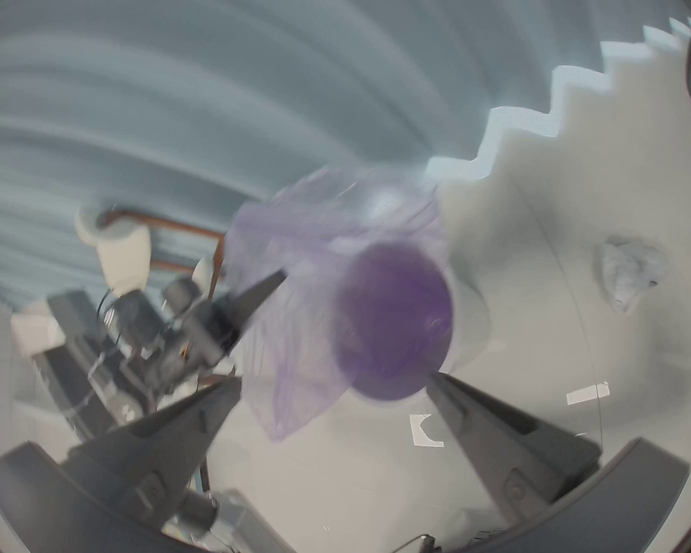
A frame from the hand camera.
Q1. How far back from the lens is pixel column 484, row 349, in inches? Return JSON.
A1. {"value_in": 15}

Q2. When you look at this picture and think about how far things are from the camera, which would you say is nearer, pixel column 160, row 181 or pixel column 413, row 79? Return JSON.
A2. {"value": "pixel column 413, row 79"}

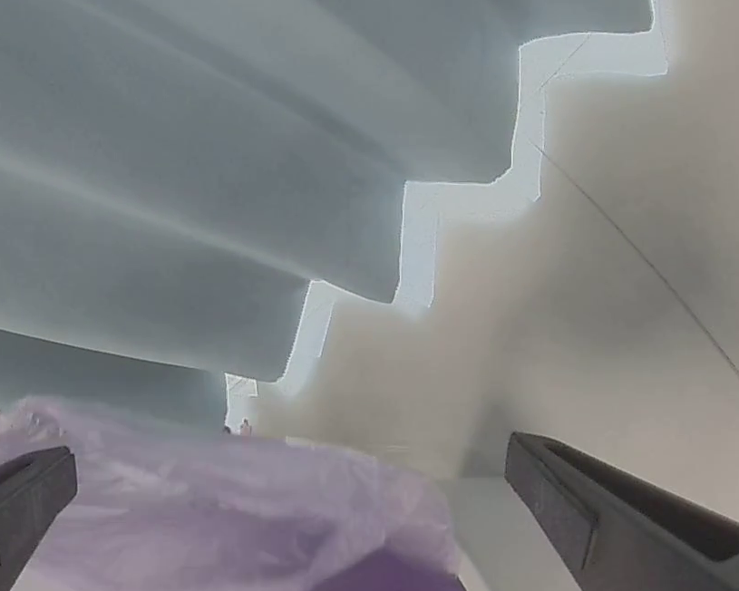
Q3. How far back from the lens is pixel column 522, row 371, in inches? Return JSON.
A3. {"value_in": 17}

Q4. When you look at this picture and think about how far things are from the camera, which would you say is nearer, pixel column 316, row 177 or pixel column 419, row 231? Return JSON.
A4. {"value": "pixel column 316, row 177"}

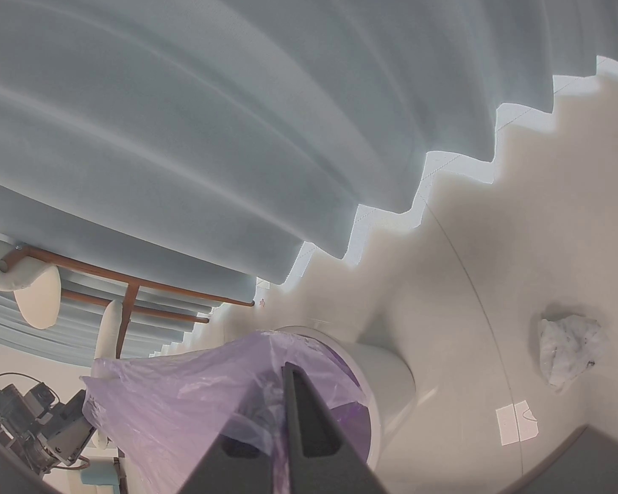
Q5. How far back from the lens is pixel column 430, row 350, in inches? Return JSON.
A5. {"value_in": 14}

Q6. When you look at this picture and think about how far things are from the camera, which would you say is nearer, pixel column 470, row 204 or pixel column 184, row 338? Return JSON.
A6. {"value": "pixel column 470, row 204"}

